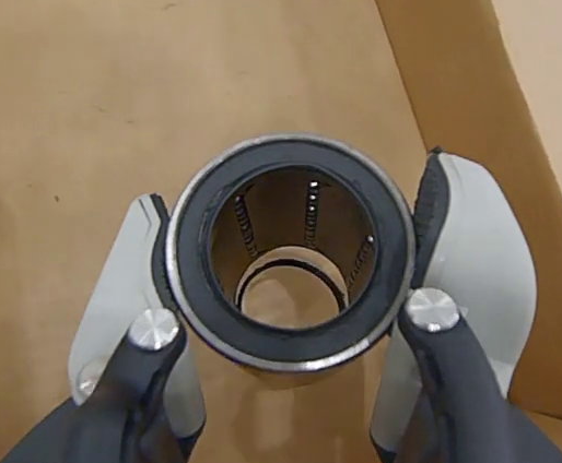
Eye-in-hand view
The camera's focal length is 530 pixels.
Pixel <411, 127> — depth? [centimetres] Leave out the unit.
22.4
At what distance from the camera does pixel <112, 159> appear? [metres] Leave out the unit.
0.216
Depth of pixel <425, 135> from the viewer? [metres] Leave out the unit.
0.220
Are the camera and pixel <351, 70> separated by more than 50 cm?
No.
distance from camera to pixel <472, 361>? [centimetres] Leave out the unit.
8.1
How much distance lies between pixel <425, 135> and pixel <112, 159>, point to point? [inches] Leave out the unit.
5.2
